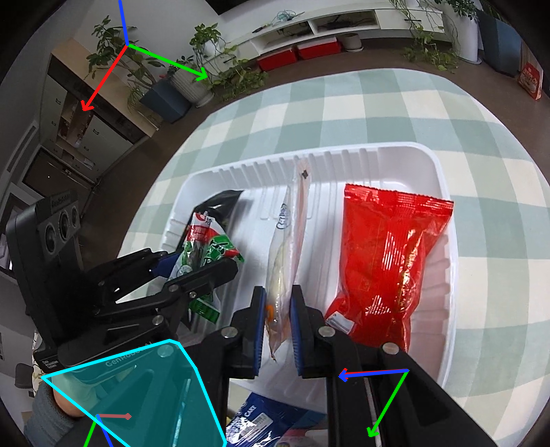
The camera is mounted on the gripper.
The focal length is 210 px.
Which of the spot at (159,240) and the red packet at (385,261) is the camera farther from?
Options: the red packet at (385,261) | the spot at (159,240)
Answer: the spot at (159,240)
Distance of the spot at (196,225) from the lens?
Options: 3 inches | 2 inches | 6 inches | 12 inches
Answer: 6 inches
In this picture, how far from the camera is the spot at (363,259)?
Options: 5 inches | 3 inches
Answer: 5 inches
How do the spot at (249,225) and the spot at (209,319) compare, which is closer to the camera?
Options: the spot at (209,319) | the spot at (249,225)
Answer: the spot at (209,319)
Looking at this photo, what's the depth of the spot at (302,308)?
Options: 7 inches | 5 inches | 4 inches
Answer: 4 inches
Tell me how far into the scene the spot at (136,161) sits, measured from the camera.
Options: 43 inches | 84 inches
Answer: 84 inches
